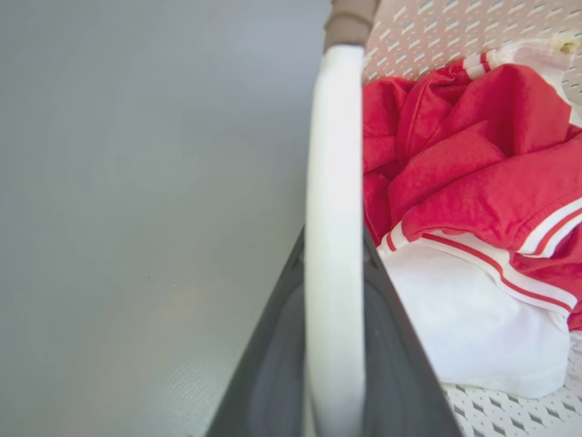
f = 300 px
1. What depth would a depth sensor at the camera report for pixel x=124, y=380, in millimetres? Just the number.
235
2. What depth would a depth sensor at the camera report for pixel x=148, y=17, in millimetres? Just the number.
240
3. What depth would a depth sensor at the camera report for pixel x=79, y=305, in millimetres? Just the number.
232
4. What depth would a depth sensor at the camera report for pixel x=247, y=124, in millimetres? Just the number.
254
